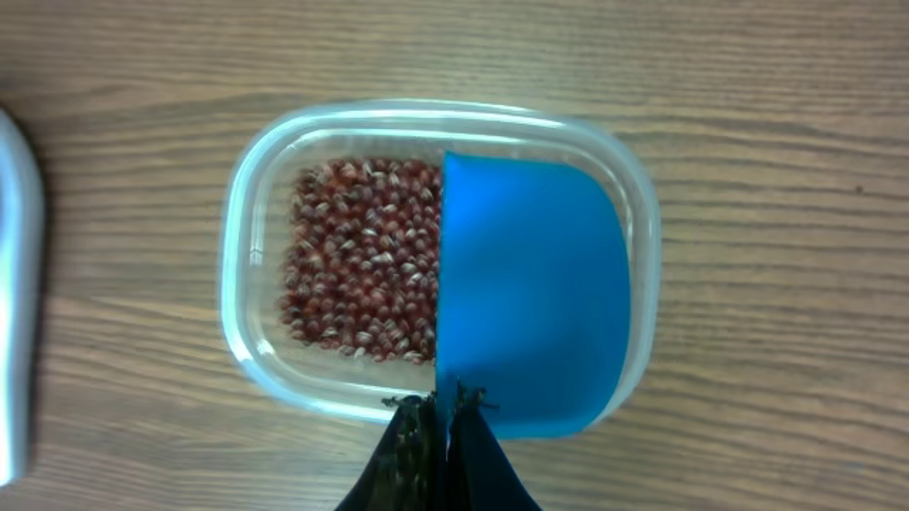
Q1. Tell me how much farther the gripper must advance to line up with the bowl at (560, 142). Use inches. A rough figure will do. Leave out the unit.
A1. 4

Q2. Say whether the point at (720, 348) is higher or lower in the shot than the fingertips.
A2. Higher

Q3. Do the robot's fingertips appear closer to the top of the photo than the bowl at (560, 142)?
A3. No

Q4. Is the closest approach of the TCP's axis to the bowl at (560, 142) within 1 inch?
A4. No

